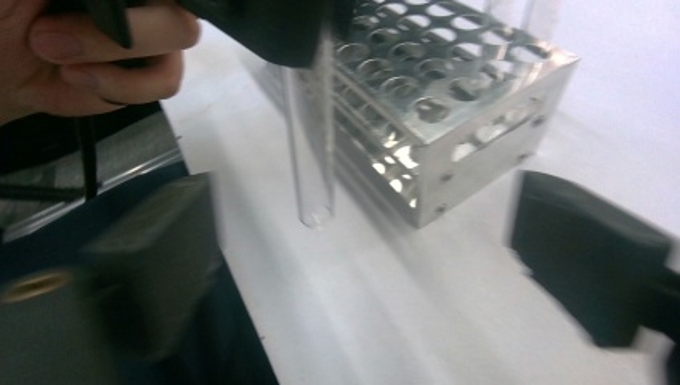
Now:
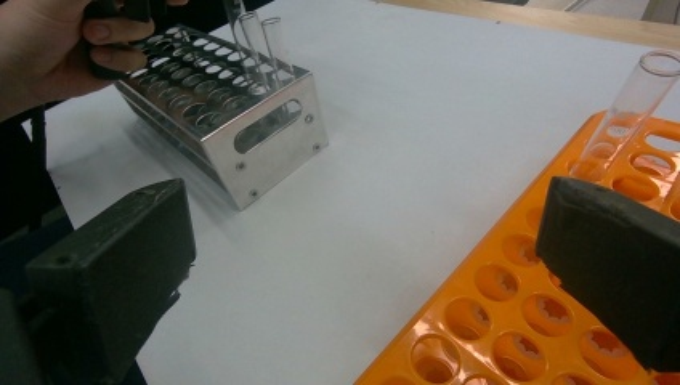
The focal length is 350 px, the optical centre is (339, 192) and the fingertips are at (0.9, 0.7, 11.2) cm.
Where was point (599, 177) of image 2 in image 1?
out of view
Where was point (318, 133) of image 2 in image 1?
[533, 140]
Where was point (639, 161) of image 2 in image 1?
out of view
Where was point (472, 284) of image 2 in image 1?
out of view
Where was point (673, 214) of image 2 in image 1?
out of view
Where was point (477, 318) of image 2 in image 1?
out of view
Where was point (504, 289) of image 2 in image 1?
out of view
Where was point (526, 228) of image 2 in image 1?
out of view
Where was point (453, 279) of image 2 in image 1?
out of view
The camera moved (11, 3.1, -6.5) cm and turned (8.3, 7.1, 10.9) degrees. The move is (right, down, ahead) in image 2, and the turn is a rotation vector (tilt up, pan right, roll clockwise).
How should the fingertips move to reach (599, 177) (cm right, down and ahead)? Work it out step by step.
In image 1: out of view, so can't triangulate
Estimated depth: about 18.4 cm
Right of the camera = (x - centre x) * depth / focal length = (599 - 339) * 18.4 / 350 = 13.7 cm
Down from the camera = (y - centre y) * depth / focal length = (177 - 192) * 18.4 / 350 = -0.8 cm
Offset = (right, down, depth) - fingertips = (13.7, -0.8, 18.4) - (0.9, 0.7, 11.2) = (12.8, -1.5, 7.2) cm
Between the fingers? no
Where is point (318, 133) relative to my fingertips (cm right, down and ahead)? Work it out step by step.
In image 1: (533, 140)
Lens distortion: small
Without the rotation = (533, 140) rotated by (-8.3, -7.1, -10.9) degrees = (470, 163)
Disparity in x = 470 - 318 = 152 px
Pixels from centre = 470 - 339 = 131 px
Depth = (focal length * move right - pixels from centre * move ahead) / disparity = (350 * 11 - 131 * (-6.5)) / 152 = (3850 - (-851.5)) / 152 = 4701.5 / 152 = 30.9 cm
Right of the camera = (x - centre x) * depth / focal length = (318 - 339) * 30.9 / 350 = -1.9 cm
Down from the camera = (y - centre y) * depth / focal length = (133 - 192) * 30.9 / 350 = -5.2 cm
Offset = (right, down, depth) - fingertips = (-1.9, -5.2, 30.9) - (0.9, 0.7, 11.2) = (-2.8, -5.9, 19.7) cm
Between the fingers? no
